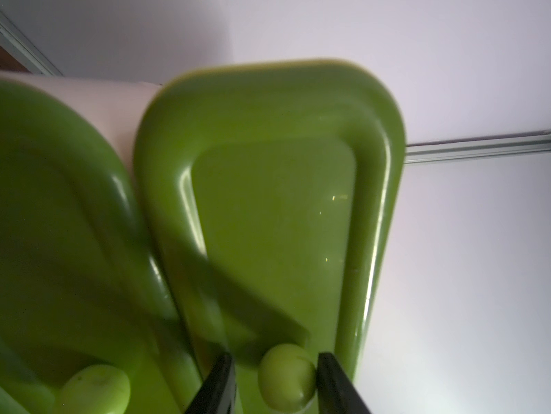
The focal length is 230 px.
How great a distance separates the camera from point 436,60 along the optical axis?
29.7 cm

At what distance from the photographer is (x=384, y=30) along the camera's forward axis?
0.831ft

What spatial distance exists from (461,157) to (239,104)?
2.097 feet

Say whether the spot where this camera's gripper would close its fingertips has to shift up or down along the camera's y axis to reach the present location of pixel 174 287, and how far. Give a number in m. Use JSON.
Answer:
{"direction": "up", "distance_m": 0.030}

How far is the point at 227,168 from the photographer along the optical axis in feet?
0.22

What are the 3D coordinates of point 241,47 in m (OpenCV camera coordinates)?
(-0.036, -0.153, 0.252)

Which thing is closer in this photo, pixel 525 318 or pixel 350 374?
pixel 350 374

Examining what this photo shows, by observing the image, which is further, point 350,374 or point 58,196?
point 350,374

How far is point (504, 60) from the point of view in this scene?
0.31m

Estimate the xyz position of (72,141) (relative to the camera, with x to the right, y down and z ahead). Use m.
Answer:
(-0.050, -0.015, 0.058)

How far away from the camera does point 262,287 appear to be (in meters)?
0.09

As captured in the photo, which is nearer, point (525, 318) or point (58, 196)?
point (58, 196)

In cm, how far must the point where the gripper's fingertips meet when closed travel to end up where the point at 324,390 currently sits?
2.4

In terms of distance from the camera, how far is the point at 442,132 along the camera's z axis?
455 mm

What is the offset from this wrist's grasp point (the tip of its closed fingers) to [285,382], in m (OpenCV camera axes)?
(0.004, 0.001, -0.012)

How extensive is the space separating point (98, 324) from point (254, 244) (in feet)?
0.23

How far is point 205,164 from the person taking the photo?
6.5cm

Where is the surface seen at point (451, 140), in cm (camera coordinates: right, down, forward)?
(35.7, -12.4, 48.5)

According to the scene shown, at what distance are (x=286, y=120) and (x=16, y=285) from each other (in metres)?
0.10

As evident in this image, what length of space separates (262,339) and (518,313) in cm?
69.3

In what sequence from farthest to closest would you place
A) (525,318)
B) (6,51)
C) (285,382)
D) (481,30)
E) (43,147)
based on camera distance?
(525,318)
(481,30)
(6,51)
(285,382)
(43,147)

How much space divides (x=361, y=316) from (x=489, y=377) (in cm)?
63.6

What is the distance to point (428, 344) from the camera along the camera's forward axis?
0.48m

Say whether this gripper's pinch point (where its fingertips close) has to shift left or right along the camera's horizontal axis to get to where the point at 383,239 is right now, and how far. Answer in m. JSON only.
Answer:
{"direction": "right", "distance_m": 0.038}

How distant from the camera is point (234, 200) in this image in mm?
71

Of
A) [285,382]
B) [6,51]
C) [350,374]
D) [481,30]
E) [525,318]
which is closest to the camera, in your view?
[285,382]

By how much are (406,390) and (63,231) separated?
2.037 feet
